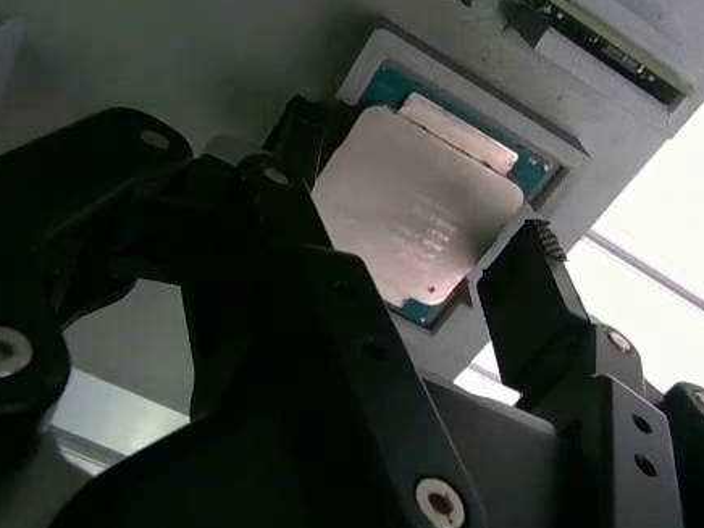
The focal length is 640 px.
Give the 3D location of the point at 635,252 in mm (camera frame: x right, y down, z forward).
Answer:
(78, -3, 173)

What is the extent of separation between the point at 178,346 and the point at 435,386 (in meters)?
0.116

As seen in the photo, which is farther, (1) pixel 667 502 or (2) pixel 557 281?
(2) pixel 557 281

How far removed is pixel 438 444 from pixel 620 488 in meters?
0.026

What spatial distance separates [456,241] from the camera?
14.9cm

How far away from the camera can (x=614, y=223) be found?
16.8 centimetres

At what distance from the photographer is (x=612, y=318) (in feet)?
0.609

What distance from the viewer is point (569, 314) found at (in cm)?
12.4

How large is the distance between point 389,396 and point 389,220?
7.7 centimetres

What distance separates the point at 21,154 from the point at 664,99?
4.44 inches

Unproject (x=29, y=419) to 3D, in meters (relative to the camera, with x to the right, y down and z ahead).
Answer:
(-0.030, 0.015, 0.062)

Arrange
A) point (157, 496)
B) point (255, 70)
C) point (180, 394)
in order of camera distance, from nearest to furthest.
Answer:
1. point (157, 496)
2. point (255, 70)
3. point (180, 394)

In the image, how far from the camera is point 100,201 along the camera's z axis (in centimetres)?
9.0

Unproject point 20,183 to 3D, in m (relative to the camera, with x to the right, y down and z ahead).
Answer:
(-0.044, -0.011, 0.085)

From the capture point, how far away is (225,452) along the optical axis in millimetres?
71

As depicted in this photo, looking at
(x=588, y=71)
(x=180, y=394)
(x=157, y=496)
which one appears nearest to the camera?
(x=157, y=496)

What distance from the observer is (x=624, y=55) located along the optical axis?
4.57 inches

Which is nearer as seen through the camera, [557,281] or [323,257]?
[323,257]

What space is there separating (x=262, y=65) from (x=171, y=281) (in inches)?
2.39

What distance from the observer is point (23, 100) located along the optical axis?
15.0 cm

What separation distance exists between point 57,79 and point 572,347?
12.7 cm

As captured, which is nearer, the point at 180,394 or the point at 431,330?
the point at 431,330

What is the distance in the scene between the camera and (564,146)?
139mm
